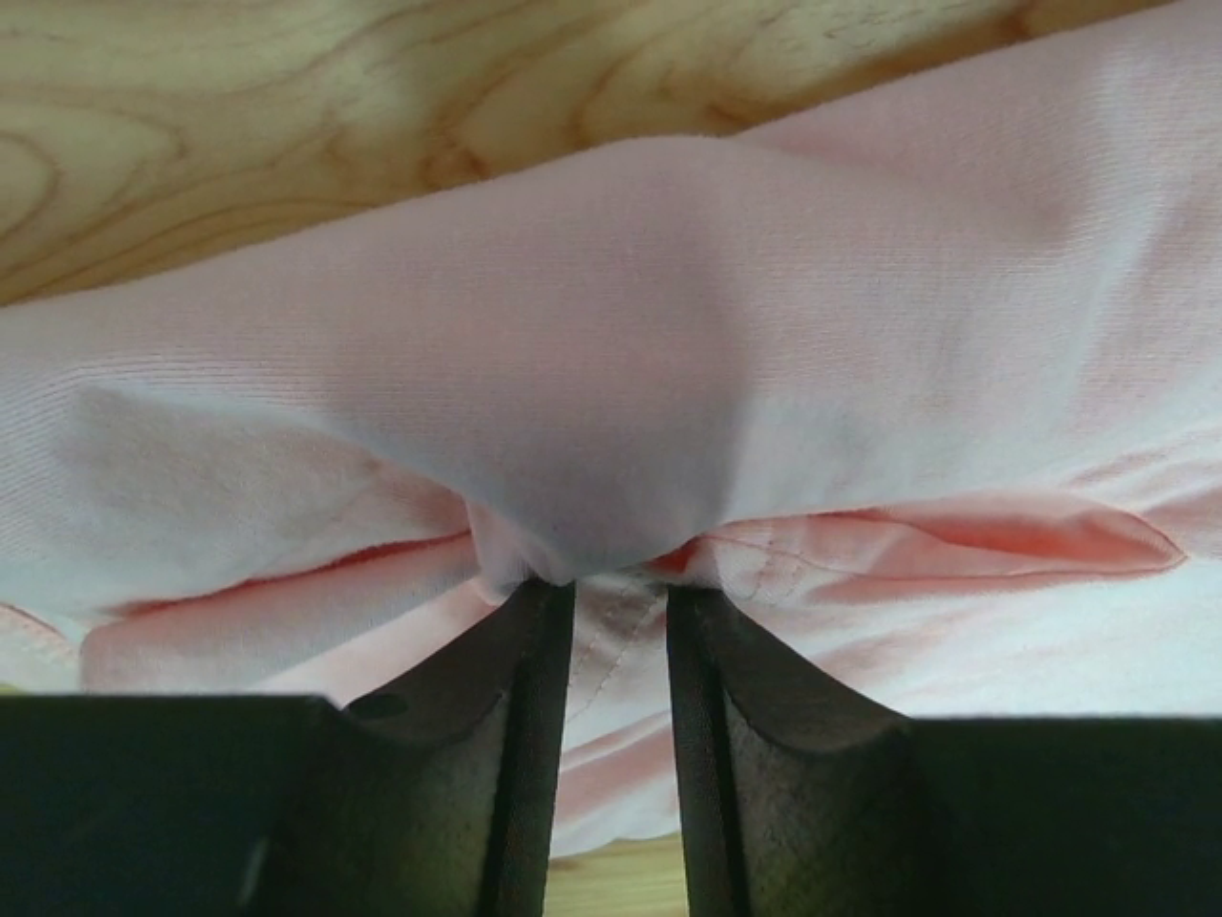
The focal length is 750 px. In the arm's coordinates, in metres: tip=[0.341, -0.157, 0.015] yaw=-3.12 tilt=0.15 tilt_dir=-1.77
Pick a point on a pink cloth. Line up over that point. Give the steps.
Pink cloth: pixel (871, 358)
Where the gripper would land: (618, 566)
Error right in the picture ~ 0.029 m
Error up in the picture ~ 0.065 m
Picture right, in the arm's axes = (cos(yaw), sin(yaw)) = (cos(-3.12), sin(-3.12)) = (-1.000, -0.022)
Picture up, in the arm's axes = (-sin(yaw), cos(yaw)) = (0.022, -1.000)
Move = error right * picture right + error up * picture up = 0.029 * (-1.000, -0.022) + 0.065 * (0.022, -1.000) = (-0.028, -0.066) m
Target = tip + move = (0.341, -0.157) + (-0.028, -0.066) = (0.313, -0.223) m
Distance to move = sqrt((-0.028)**2 + (-0.066)**2) = 0.072 m
Lined up to begin with (within 0.02 m)? 0.072 >= 0.02, so no
